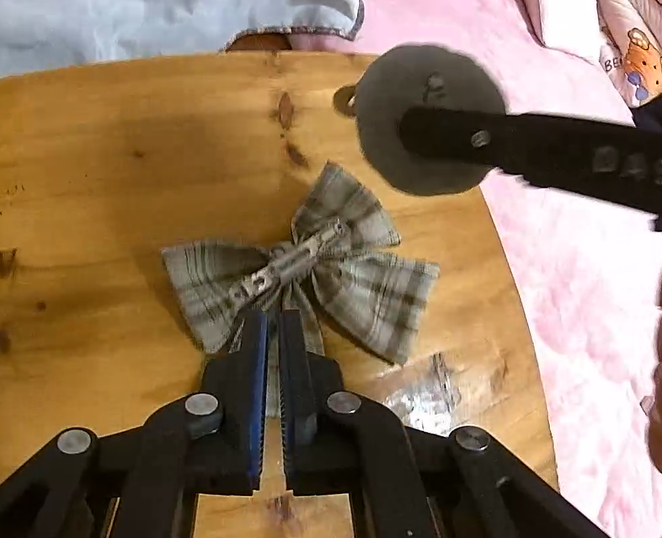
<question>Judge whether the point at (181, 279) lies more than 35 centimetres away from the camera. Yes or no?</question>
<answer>no</answer>
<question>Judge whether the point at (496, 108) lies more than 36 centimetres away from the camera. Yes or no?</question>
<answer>no</answer>
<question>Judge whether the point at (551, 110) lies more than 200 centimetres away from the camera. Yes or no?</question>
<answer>no</answer>
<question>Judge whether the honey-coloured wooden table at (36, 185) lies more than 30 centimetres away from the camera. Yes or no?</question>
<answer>no</answer>
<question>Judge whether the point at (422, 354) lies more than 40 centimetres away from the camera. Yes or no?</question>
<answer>no</answer>
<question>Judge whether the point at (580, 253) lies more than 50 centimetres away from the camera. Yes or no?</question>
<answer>yes</answer>
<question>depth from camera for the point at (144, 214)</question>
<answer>23.6 centimetres</answer>
